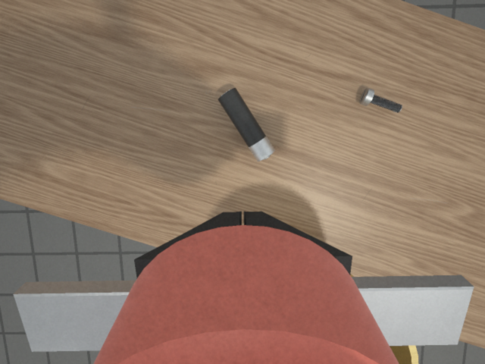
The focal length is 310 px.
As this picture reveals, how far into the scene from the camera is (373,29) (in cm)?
20.4

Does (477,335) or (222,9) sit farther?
(477,335)

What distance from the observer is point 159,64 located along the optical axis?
21.0 cm

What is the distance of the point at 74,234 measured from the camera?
0.232 m

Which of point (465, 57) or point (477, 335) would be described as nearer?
point (465, 57)

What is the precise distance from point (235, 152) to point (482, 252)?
0.199 meters

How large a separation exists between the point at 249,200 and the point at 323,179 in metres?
0.055

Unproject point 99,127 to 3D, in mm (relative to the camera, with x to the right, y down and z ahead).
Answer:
(-101, -38, 218)

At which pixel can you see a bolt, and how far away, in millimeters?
[378, 101], 204 millimeters

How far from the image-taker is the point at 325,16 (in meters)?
0.203

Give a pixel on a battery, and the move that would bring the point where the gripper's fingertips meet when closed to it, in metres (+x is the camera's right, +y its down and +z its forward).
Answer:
[247,125], offset (0.003, -0.054, 0.055)

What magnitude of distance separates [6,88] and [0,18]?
0.045 metres

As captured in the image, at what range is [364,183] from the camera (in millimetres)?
222

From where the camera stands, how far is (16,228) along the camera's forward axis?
232 millimetres

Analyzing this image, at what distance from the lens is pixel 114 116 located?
21.6 cm

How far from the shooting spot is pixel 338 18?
203 millimetres

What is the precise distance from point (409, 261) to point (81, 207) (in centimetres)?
24.8

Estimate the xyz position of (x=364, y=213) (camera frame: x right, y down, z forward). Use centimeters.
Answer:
(8.9, 2.3, 22.6)
